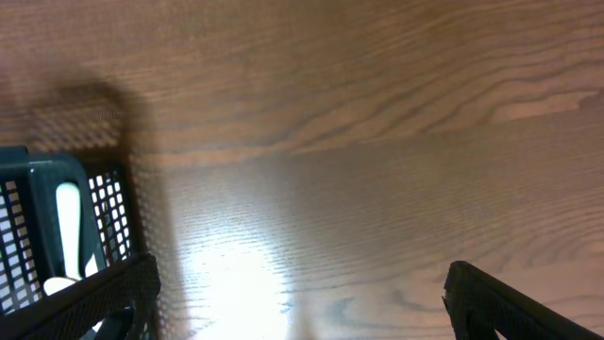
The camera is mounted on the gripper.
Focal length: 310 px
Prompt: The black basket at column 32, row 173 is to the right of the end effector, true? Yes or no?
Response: no

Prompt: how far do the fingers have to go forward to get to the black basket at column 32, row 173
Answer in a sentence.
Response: The gripper's remaining advance to be level with the black basket at column 32, row 173 is 21.5 cm.

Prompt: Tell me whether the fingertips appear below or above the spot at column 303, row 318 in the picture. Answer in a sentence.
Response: The fingertips appear above the spot at column 303, row 318 in the picture.

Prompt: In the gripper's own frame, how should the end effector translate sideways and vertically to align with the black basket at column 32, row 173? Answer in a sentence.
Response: The sideways and vertical offset from the gripper's axis to the black basket at column 32, row 173 is 28.3 cm to the left and 6.6 cm down.

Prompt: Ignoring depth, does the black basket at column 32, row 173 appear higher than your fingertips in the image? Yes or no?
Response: Yes.

